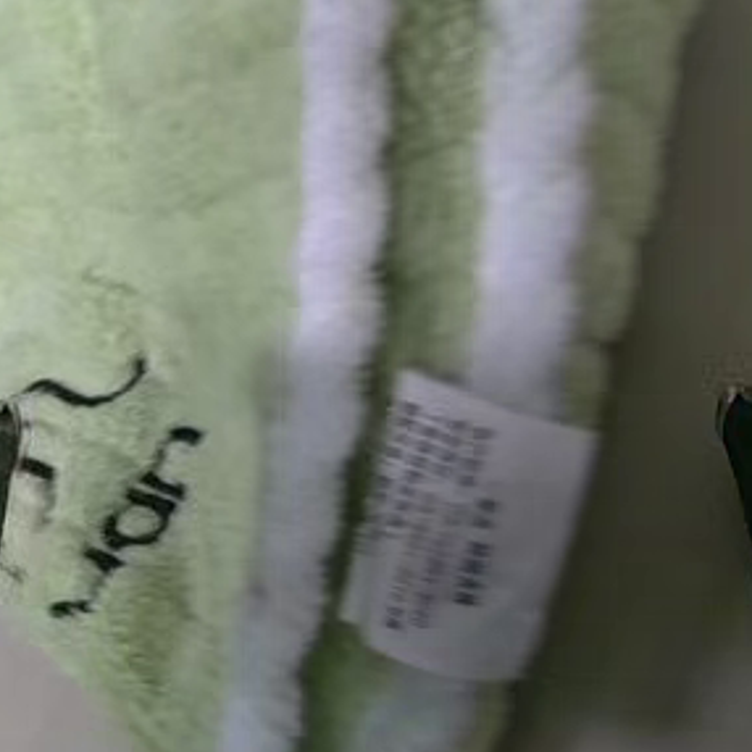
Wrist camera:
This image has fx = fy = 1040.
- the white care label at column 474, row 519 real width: 18 mm
